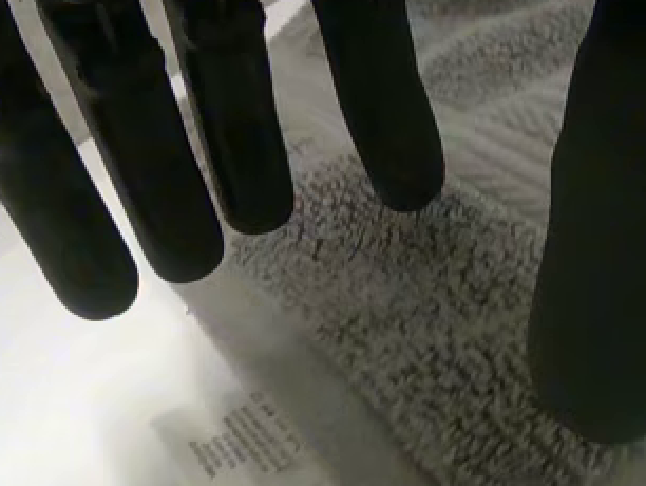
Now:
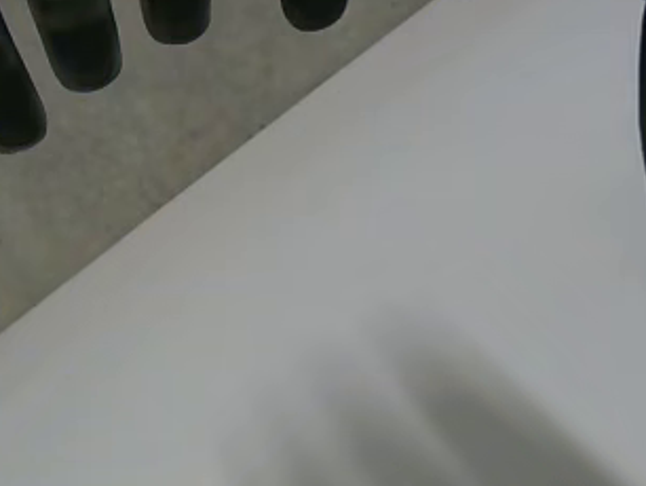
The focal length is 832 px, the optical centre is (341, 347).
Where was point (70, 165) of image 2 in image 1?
out of view
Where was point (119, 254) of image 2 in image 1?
out of view
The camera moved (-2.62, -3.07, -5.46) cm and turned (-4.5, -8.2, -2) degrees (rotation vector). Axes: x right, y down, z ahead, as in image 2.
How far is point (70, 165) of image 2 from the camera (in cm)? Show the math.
Match in image 1: out of view, so can't triangulate
Depth by eye ≈ 64.0 cm
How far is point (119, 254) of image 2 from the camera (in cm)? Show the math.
Match in image 1: out of view, so can't triangulate
Depth by eye ≈ 63.9 cm
